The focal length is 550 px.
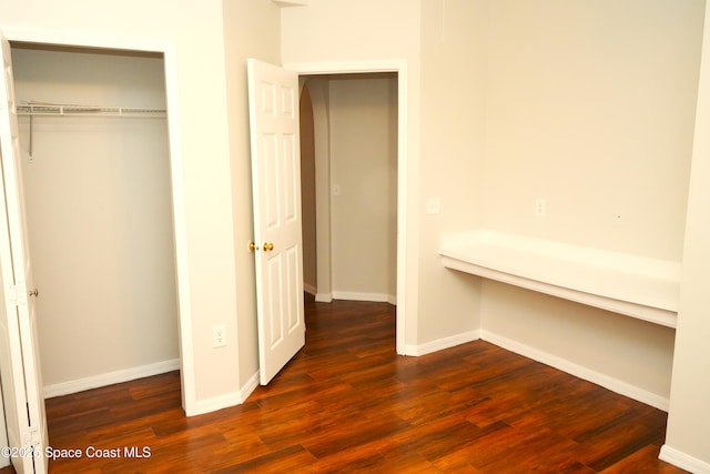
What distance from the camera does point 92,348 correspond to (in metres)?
3.59

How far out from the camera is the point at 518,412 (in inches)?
128

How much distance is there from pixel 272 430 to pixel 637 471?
1.87m

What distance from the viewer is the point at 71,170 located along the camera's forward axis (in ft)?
11.1

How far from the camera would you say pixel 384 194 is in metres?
5.34

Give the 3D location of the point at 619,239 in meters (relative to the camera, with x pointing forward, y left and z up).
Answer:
(3.37, -1.62, -0.01)

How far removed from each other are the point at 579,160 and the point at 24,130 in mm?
3409

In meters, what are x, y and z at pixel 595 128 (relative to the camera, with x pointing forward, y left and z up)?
(3.46, -1.51, 0.68)

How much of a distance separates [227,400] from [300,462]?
30.8 inches

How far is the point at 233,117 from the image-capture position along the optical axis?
3225 mm

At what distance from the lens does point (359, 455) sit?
2805mm

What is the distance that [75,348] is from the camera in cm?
353

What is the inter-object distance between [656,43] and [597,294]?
145 cm

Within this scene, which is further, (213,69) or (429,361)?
(429,361)

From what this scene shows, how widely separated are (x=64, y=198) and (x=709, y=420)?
3692 mm

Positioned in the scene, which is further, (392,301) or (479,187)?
(392,301)

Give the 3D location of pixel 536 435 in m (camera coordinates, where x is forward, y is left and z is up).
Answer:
(2.98, -0.98, -1.07)

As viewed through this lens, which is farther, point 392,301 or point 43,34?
point 392,301

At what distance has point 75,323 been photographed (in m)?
3.52

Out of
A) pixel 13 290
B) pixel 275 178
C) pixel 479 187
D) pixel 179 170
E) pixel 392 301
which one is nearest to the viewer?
pixel 13 290

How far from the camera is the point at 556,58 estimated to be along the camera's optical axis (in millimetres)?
3652

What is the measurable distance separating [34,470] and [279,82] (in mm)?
2523

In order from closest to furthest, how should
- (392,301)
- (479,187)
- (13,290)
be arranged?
1. (13,290)
2. (479,187)
3. (392,301)
